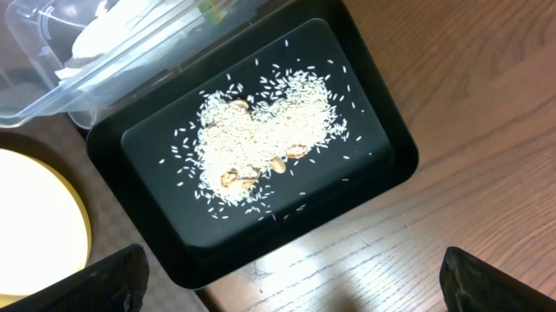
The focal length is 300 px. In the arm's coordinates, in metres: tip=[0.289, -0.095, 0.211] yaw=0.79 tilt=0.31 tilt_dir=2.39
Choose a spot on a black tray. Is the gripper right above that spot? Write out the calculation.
Black tray: at (202, 245)
Where the gripper would land: (293, 171)
Gap right in the image ~ -0.099 m
Gap up in the image ~ -0.086 m
Image right, in the arm's axes = (cos(yaw), sin(yaw)) = (cos(0.79), sin(0.79)) = (0.704, 0.710)
Image up, in the arm's axes = (-sin(yaw), cos(yaw)) = (-0.710, 0.704)
Move = gap right * image right + gap up * image up = -0.099 * (0.704, 0.710) + (-0.086) * (-0.710, 0.704) = (-0.009, -0.131) m
Goal = tip + move = (0.289, -0.095) + (-0.009, -0.131) = (0.280, -0.226) m
Length of the move = sqrt((-0.009)**2 + (-0.131)**2) = 0.131 m
Lined up (within 0.02 m)? 0.131 >= 0.02, so no
